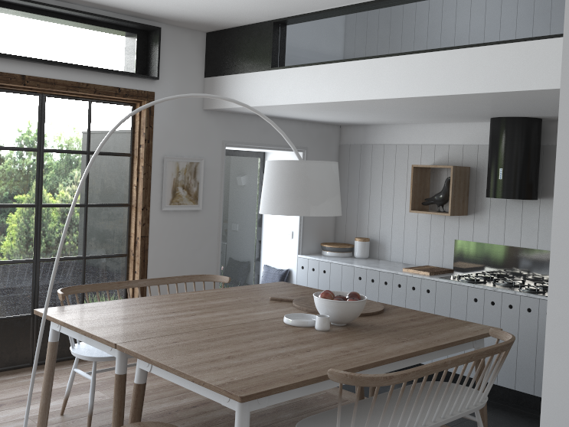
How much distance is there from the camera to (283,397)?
289cm

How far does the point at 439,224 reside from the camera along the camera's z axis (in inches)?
258

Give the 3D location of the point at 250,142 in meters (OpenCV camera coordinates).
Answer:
(-0.34, -0.69, 6.53)

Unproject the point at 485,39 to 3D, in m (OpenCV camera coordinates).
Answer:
(1.24, -1.08, 4.19)

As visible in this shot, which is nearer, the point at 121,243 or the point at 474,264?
the point at 121,243

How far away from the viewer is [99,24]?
5446 millimetres

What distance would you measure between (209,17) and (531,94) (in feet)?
8.65

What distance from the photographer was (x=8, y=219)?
509cm

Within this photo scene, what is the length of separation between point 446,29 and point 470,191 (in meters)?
2.27

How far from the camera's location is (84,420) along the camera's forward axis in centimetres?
428

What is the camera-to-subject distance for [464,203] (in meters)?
6.29

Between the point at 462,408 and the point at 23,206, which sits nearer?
the point at 462,408

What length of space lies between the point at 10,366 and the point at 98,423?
1353mm

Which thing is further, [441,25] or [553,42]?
[441,25]

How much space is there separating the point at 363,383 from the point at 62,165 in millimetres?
3479

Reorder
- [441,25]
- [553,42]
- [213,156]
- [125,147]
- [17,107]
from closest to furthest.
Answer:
[553,42] → [441,25] → [17,107] → [125,147] → [213,156]

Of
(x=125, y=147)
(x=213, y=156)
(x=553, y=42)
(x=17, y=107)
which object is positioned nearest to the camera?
(x=553, y=42)

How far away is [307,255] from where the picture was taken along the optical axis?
281 inches

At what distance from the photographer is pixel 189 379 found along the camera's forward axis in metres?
2.86

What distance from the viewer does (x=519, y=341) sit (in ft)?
17.7

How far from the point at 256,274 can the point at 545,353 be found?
5.59 m

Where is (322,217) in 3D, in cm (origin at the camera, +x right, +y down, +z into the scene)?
(40, 4, 734)

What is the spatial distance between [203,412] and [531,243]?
318 centimetres
